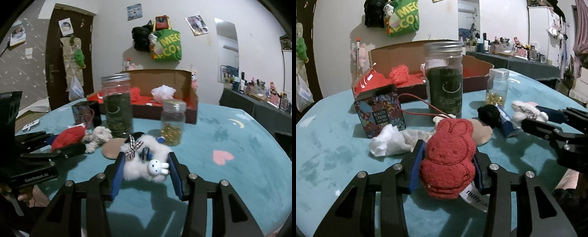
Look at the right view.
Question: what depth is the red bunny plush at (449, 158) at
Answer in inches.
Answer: The camera is 3.2in from the red bunny plush at (449, 158).

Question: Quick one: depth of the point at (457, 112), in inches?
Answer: It's roughly 7.6in from the lens.

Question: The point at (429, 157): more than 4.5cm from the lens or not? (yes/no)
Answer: Yes

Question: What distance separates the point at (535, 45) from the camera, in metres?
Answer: The point at (535, 45) sits about 1.283m away.

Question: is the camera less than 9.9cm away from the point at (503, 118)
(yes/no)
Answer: No

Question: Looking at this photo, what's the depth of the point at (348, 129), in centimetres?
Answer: Estimated at 19.1cm.

